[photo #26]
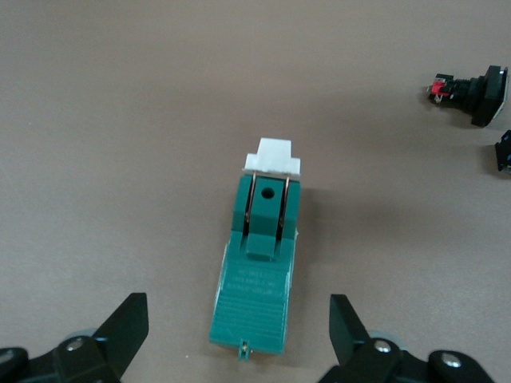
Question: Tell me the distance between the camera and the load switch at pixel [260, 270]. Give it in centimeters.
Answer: 19.1 centimeters

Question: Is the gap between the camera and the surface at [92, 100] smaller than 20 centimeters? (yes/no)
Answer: No

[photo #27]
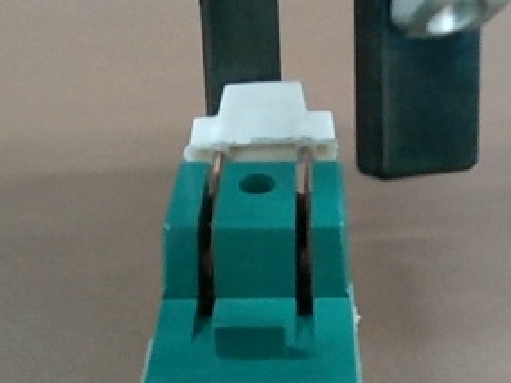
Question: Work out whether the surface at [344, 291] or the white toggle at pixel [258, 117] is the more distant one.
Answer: The white toggle at pixel [258, 117]

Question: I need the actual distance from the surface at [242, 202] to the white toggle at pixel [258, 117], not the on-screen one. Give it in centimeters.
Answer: 3.4 centimeters

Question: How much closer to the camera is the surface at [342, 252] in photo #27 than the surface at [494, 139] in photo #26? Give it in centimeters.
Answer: 13.8 centimeters

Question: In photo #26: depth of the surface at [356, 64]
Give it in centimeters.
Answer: 34.3 centimeters

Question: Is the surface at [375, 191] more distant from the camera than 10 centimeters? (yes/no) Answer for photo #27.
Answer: Yes

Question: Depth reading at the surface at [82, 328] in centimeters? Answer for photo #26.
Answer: 20.0 centimeters

